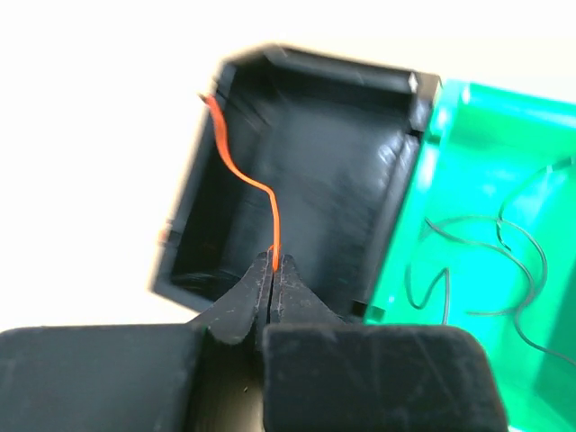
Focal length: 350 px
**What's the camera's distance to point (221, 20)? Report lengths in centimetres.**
The camera is 29.5 cm from point (221, 20).

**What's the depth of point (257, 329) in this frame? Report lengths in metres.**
Close to 0.072 m.

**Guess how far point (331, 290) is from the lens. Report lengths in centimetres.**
25.3 cm.

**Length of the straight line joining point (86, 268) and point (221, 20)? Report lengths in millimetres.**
Approximately 246 mm.

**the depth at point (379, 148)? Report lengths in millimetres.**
I'd say 252 mm.

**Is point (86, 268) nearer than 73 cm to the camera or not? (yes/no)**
yes

